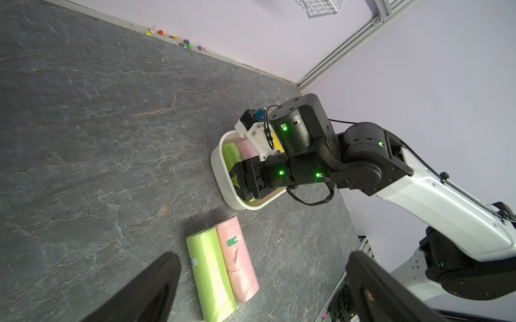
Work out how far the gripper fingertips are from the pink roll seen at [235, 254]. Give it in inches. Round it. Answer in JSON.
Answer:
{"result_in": 10}
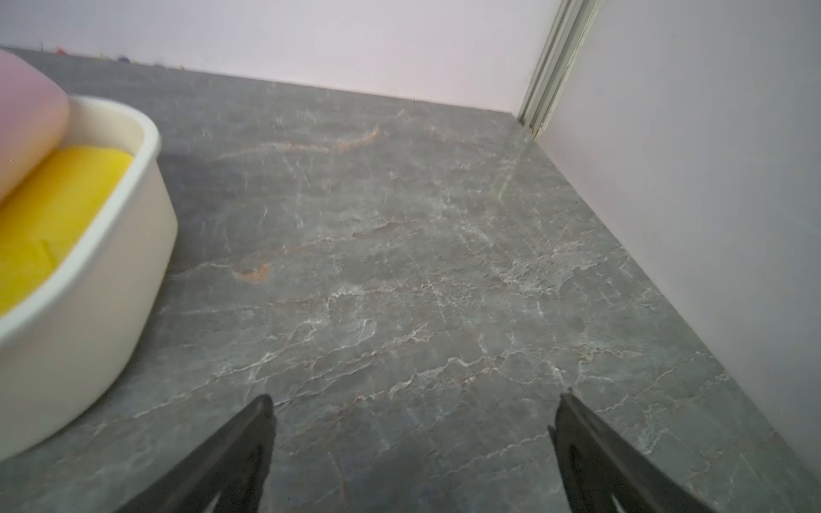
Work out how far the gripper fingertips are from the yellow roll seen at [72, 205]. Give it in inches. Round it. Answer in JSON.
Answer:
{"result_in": 7}
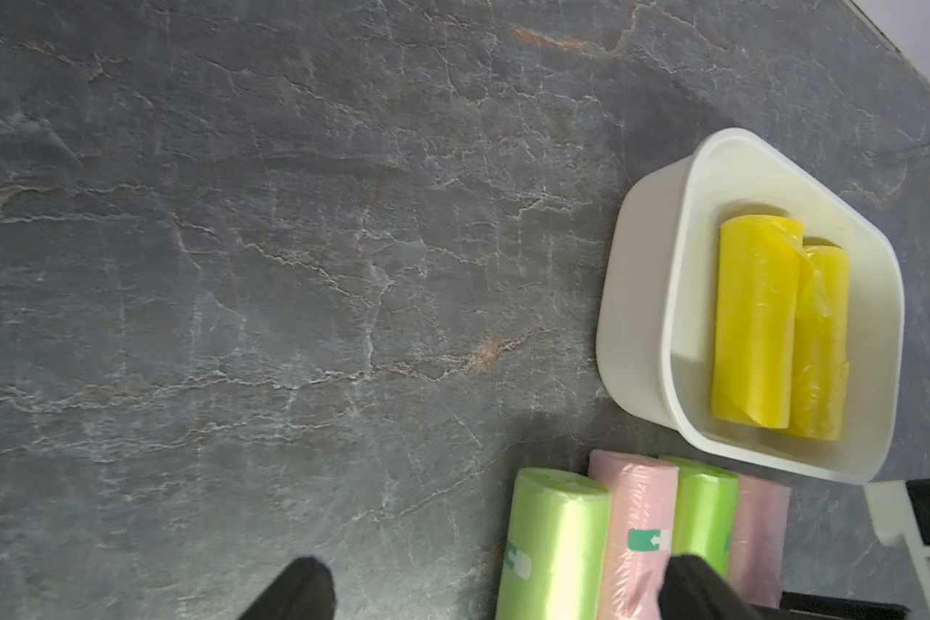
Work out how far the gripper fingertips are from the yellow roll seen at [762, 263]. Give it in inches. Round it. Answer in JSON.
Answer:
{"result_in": 12}
